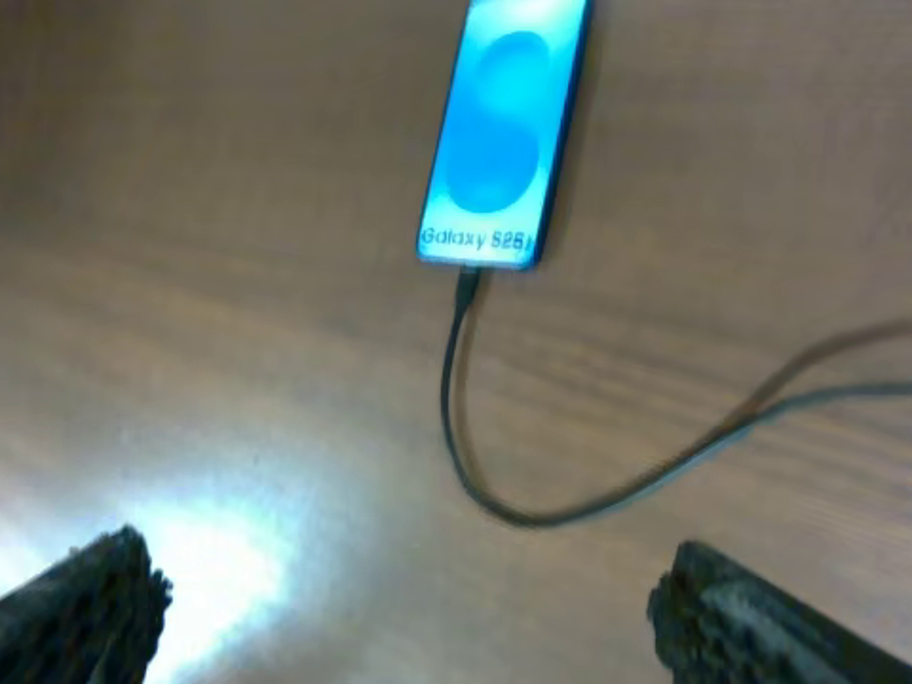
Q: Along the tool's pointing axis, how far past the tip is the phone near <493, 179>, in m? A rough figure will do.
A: about 0.27 metres
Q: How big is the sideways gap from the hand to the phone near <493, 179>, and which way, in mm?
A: 41 millimetres right
